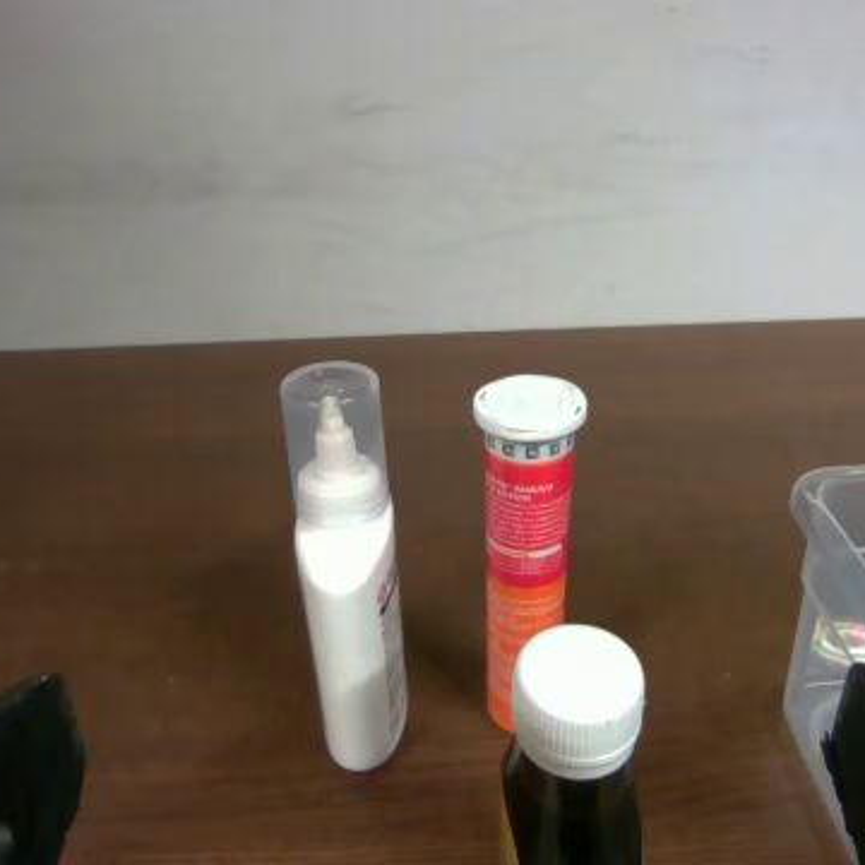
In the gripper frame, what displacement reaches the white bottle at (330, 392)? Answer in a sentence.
Move the gripper 40 mm to the left, 21 mm down and 149 mm forward.
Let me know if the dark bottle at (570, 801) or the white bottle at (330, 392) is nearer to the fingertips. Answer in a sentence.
The dark bottle is nearer.
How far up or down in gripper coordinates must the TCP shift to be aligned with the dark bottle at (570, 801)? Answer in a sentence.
The TCP, moving up or down in the gripper frame to center on the dark bottle at (570, 801), needs to go 82 mm down.
